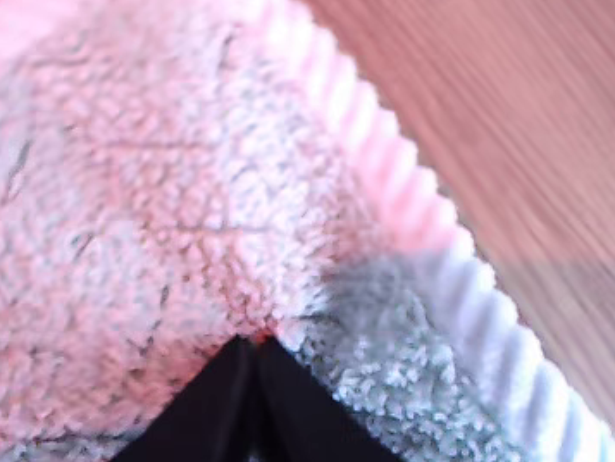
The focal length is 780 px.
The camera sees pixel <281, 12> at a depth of 14 cm.
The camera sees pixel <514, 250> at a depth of 14 cm.
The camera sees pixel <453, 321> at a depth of 13 cm.
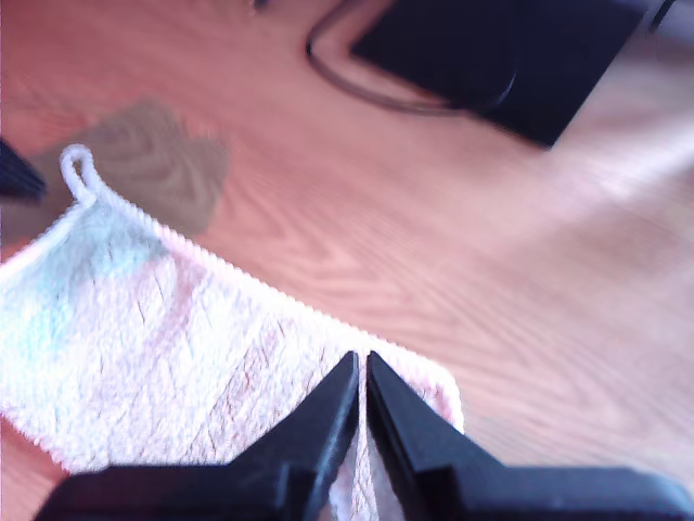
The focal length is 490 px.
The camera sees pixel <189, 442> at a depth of 26 cm.
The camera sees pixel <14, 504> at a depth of 25 cm.
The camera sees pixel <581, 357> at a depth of 28 cm.
